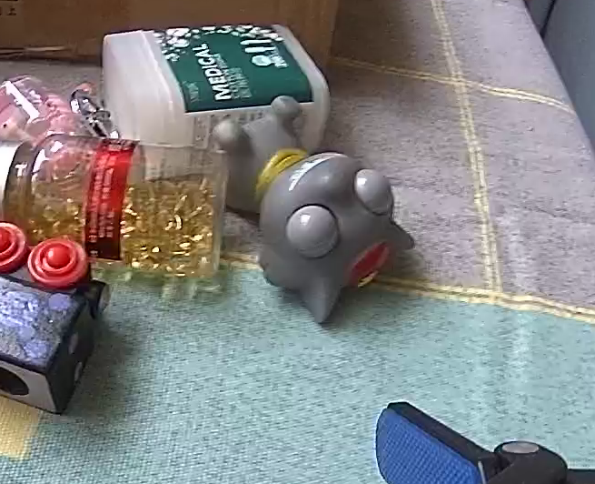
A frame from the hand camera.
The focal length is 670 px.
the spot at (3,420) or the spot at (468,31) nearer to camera The spot at (3,420).
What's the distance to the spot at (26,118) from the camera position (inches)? 9.7 in.
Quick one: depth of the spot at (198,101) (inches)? 9.8 in.
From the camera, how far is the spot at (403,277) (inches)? 10.2 in.
